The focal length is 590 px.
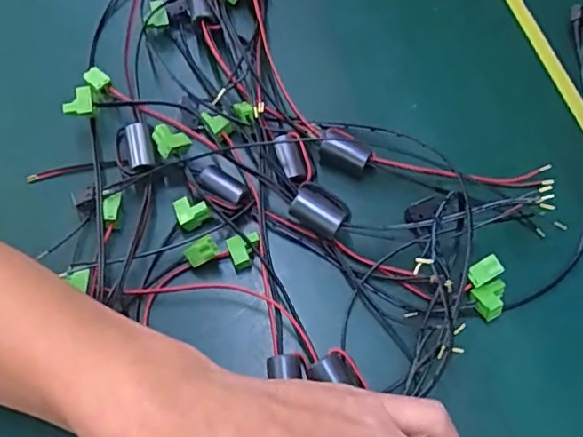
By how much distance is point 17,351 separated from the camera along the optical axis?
0.236 m

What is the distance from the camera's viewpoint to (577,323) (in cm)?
31.6

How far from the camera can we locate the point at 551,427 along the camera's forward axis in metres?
0.301

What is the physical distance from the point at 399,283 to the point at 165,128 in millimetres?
157

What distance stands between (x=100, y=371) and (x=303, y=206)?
13.2 centimetres

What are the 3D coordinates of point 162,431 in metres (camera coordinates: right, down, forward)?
(-0.049, 0.080, 0.221)

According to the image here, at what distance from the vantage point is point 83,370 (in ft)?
0.761

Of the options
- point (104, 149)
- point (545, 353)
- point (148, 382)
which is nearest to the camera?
point (148, 382)

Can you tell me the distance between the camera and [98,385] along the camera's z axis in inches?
8.99

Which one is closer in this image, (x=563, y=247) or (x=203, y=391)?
(x=203, y=391)

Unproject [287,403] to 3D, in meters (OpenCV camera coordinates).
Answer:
(-0.002, 0.078, 0.246)

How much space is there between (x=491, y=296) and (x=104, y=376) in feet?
0.635

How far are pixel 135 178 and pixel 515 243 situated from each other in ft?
0.710

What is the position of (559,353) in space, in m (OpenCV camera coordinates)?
(0.142, 0.072, 0.312)

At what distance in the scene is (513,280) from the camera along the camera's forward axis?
0.321 meters

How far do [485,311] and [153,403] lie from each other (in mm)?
173

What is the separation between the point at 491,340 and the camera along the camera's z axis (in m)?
0.312

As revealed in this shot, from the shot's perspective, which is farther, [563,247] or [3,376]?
[563,247]

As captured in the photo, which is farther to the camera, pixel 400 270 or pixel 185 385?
pixel 400 270

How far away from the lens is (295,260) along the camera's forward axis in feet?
1.073

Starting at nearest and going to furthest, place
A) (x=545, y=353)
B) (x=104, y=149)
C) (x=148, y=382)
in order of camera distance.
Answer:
(x=148, y=382) < (x=545, y=353) < (x=104, y=149)

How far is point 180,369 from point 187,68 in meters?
0.226

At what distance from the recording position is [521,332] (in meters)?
0.314
